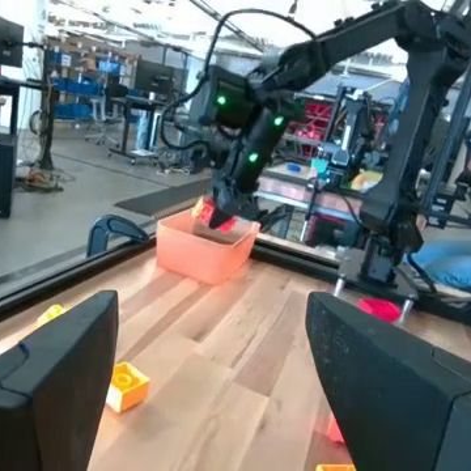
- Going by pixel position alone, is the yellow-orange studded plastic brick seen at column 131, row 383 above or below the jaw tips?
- below
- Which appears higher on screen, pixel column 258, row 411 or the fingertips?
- the fingertips
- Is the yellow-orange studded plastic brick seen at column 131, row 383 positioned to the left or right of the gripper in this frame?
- left
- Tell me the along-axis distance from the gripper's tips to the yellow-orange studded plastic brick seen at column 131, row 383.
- 20.2 cm
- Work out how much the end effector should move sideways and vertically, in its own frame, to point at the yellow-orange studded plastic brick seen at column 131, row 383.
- left: 5.4 cm, down: 18.4 cm
